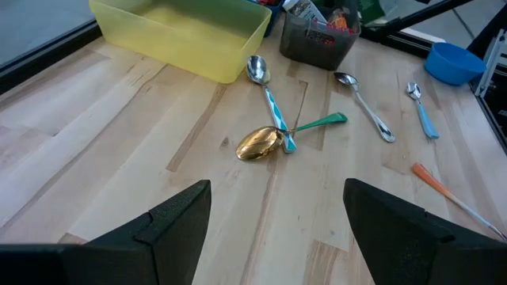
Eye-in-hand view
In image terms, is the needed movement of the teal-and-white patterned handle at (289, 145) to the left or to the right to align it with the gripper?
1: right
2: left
2

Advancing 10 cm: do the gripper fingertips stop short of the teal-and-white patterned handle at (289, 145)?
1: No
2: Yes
2

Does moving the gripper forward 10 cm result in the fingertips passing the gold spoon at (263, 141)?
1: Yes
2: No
2

